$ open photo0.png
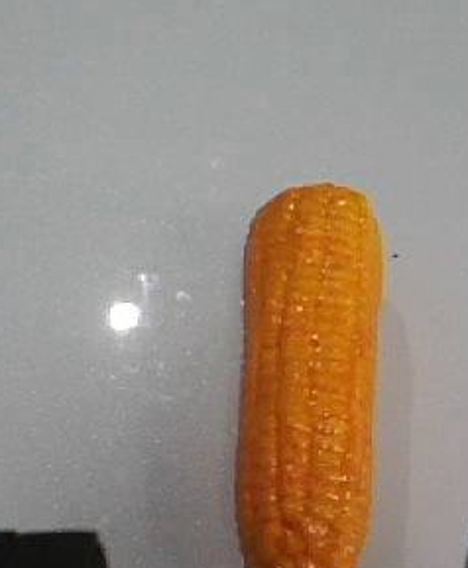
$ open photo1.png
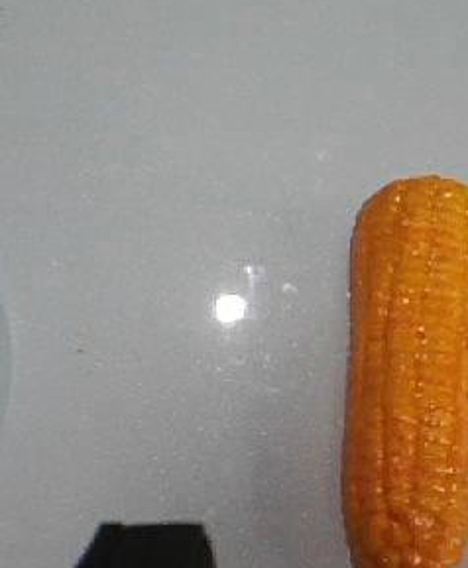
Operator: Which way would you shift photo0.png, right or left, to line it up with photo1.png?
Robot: right
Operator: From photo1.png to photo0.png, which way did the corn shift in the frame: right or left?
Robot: left
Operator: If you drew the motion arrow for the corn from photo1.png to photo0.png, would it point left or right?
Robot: left
